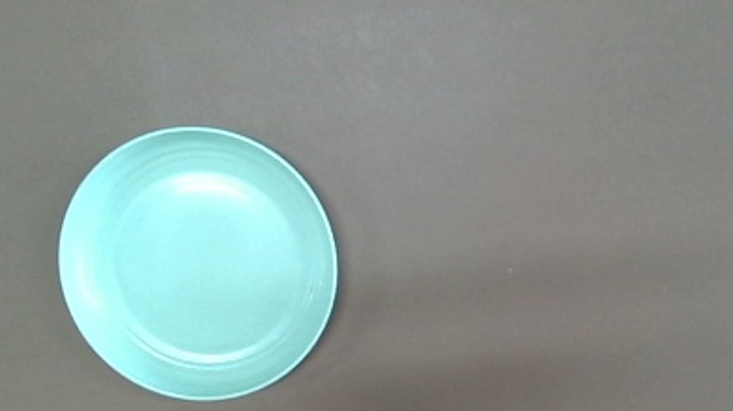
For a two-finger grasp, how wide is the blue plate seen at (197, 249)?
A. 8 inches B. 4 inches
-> A
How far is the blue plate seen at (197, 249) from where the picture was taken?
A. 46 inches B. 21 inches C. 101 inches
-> B
